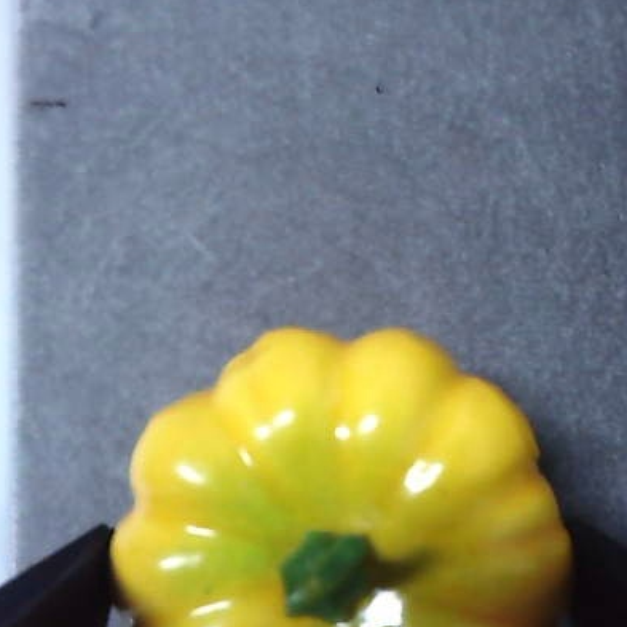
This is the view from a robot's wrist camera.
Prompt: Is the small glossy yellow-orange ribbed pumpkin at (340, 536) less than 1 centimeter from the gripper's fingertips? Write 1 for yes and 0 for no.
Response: 0

